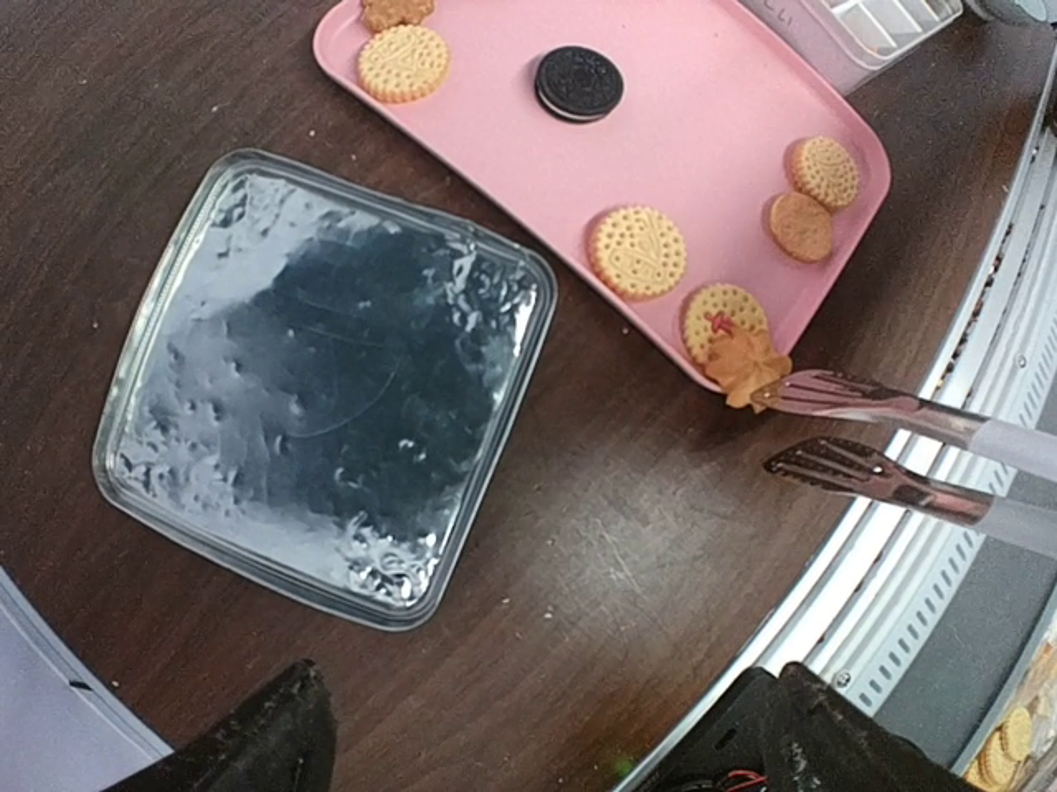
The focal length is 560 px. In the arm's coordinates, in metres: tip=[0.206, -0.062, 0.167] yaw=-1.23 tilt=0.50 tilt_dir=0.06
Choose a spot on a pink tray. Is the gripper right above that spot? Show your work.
Pink tray: at (720, 98)
Where the gripper would land: (497, 544)
Error right in the image ≈ 0.124 m
Error up in the image ≈ 0.246 m
Image right, in the arm's axes = (cos(yaw), sin(yaw)) = (cos(-1.23), sin(-1.23)) = (0.334, -0.942)
Image up, in the arm's axes = (-sin(yaw), cos(yaw)) = (0.942, 0.334)
Move = error right × image right + error up × image up = 0.124 × (0.334, -0.942) + 0.246 × (0.942, 0.334) = (0.273, -0.035) m
Goal = tip + move = (0.206, -0.062) + (0.273, -0.035) = (0.479, -0.097) m
Distance to move = √(0.273² + (-0.035)²) = 0.275 m
Lined up (within 0.02 m)? 0.275 ≥ 0.02, so no
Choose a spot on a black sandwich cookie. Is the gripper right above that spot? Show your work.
Black sandwich cookie: at (578, 81)
Where the gripper would land: (497, 544)
Error right in the image ≈ 0.036 m
Error up in the image ≈ 0.231 m
Image right, in the arm's axes = (cos(yaw), sin(yaw)) = (cos(-1.23), sin(-1.23)) = (0.334, -0.942)
Image up, in the arm's axes = (-sin(yaw), cos(yaw)) = (0.942, 0.334)
Move = error right × image right + error up × image up = 0.036 × (0.334, -0.942) + 0.231 × (0.942, 0.334) = (0.230, 0.043) m
Goal = tip + move = (0.206, -0.062) + (0.230, 0.043) = (0.436, -0.019) m
Distance to move = √(0.230² + 0.043²) = 0.234 m
Lined up (within 0.02 m)? 0.234 ≥ 0.02, so no
